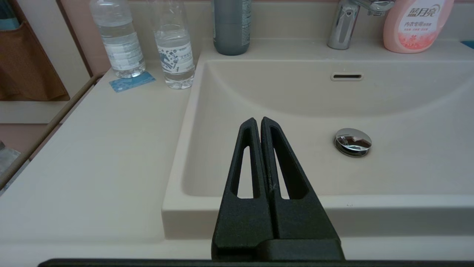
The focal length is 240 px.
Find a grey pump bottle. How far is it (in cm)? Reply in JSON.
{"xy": [227, 39], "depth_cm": 45.6}
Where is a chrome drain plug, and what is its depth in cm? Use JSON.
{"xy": [353, 142], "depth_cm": 45.0}
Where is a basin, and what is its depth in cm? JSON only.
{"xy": [291, 93], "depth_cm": 49.4}
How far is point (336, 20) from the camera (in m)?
0.476
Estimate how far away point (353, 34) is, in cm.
53.2
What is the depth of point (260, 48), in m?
0.505
